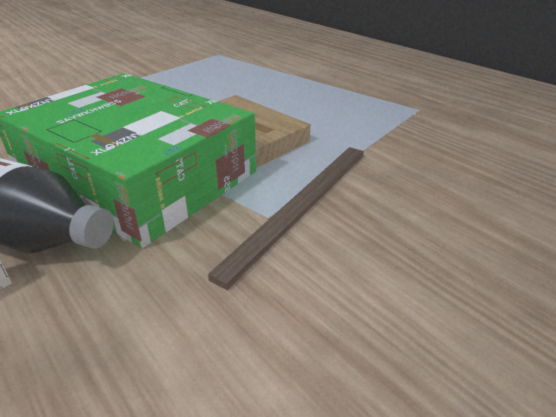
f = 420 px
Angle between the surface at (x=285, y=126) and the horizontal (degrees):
0
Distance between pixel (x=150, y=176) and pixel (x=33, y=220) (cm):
9
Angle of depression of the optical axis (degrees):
36
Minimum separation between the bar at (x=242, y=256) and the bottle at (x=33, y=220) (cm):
8
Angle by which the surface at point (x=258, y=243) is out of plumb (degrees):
90
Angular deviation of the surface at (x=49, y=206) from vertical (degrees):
52
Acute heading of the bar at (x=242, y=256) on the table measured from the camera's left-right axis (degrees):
57
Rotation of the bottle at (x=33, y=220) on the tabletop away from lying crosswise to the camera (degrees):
21
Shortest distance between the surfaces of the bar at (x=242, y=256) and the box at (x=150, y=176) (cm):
6
